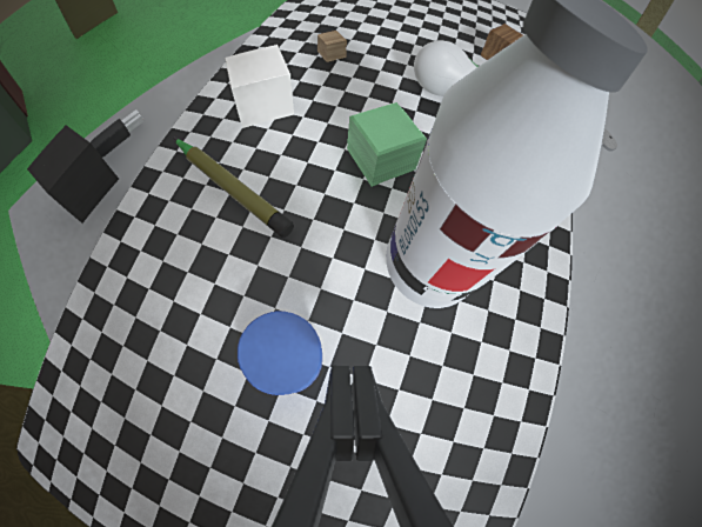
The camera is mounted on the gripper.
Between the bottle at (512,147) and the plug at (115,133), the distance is 10.3 inches.
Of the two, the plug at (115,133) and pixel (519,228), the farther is the plug at (115,133).
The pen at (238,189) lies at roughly 7.5 inches from the camera.
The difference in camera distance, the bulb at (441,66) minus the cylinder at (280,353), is 2.3 inches.
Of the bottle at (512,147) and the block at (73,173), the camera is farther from the block.
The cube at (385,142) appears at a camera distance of 7.1 inches.
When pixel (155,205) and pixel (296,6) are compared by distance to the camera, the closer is pixel (155,205).
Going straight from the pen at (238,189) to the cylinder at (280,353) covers 3.9 inches.
